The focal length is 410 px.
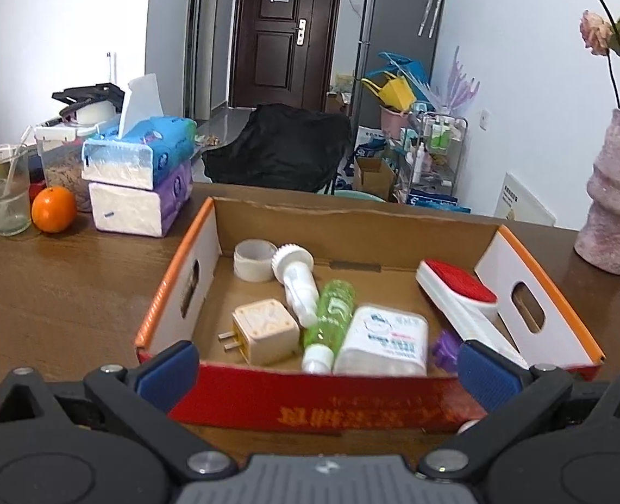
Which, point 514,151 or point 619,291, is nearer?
point 619,291

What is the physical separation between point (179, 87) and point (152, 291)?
325.6cm

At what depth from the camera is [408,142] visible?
2204 millimetres

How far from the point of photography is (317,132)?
168.0 centimetres

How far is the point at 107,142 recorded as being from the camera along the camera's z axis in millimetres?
411

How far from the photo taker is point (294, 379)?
0.227 meters

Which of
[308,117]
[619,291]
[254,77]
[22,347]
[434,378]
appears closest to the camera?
[434,378]

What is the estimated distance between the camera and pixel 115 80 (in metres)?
2.392

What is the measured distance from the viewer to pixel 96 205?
452 mm

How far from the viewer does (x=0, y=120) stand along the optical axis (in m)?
2.527

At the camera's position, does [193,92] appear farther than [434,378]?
Yes

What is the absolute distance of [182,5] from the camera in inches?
108.45

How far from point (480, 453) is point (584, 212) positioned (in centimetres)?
116.5

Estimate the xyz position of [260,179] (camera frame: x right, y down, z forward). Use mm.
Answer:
(-208, -298, 1656)

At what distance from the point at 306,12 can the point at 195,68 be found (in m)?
1.502

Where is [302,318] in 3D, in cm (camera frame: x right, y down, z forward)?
(-0.6, 5.3, 32.1)

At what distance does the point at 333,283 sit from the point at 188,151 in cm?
28.7
